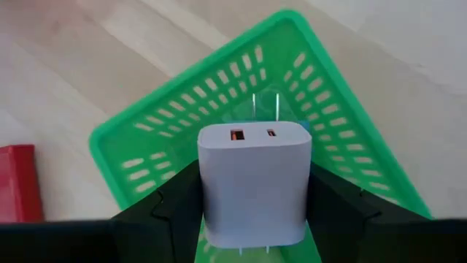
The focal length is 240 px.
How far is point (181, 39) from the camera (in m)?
0.169
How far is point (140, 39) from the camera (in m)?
0.173
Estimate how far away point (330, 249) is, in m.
0.078
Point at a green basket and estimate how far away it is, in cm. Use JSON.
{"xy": [268, 79], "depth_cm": 14.2}
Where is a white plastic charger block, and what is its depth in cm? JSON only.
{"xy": [255, 153], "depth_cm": 8.0}
